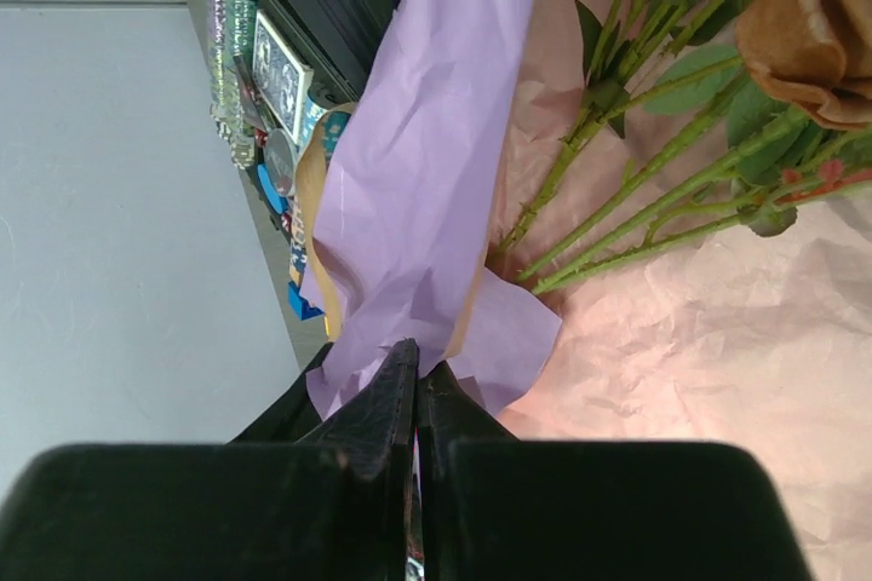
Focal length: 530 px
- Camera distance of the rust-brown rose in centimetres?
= 11.4
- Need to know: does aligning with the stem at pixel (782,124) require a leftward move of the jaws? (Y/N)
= N.
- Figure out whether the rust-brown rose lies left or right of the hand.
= right
